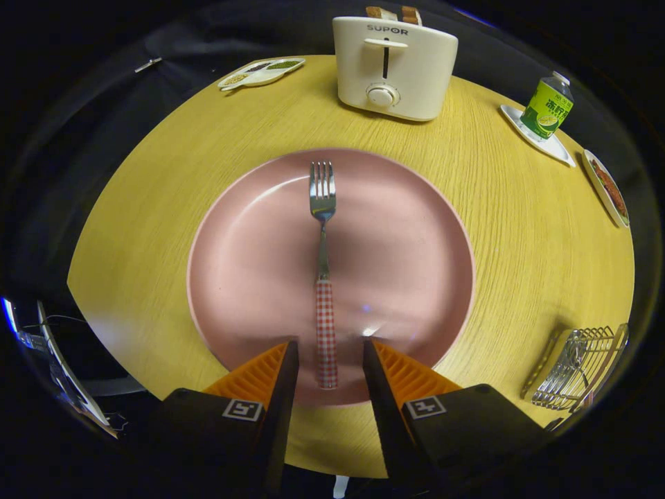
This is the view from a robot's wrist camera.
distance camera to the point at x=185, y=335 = 15.5 centimeters
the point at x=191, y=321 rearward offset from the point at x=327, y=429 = 3.6 centimeters
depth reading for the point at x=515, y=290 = 14.9 centimeters
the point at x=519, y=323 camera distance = 13.8 centimeters
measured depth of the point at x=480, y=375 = 12.7 centimeters
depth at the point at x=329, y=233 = 16.7 centimeters
